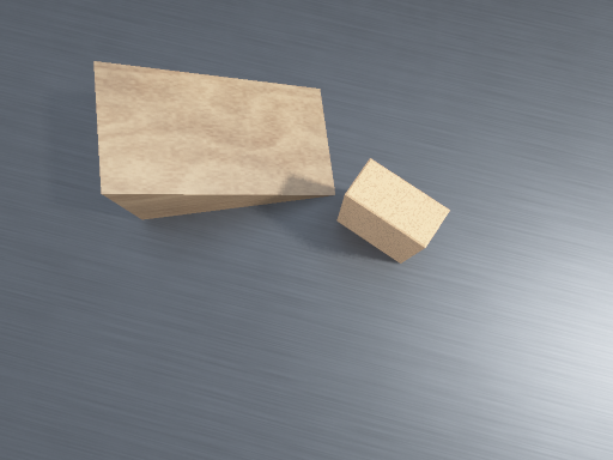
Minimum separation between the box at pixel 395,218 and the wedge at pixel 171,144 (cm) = 1.0
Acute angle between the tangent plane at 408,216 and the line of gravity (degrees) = 90
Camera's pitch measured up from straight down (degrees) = 11
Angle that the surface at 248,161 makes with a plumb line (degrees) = 62
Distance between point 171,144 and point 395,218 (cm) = 12.1
